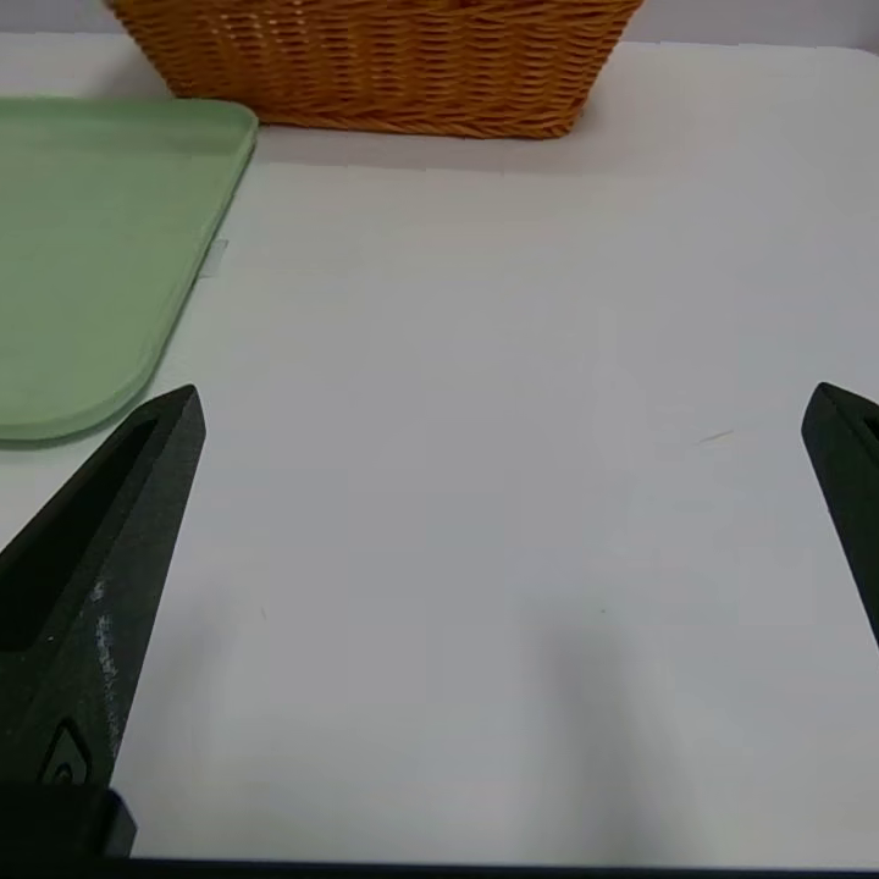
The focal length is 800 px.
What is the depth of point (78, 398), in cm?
26.6
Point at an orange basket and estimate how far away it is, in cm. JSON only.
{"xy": [466, 68], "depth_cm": 40.1}
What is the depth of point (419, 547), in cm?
22.3
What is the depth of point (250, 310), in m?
0.311
